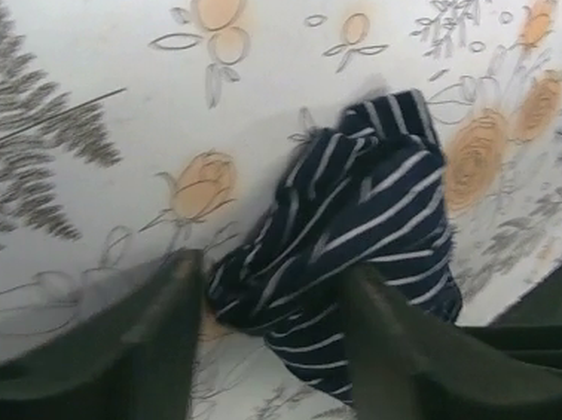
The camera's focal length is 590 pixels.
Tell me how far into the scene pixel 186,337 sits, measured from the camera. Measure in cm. 11.7 cm
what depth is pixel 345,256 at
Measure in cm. 14.5 cm
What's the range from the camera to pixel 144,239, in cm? 14.1 cm
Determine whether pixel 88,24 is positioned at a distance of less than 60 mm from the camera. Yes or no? no
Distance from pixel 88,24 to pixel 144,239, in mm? 53 mm
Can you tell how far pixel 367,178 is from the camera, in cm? 14.9 cm
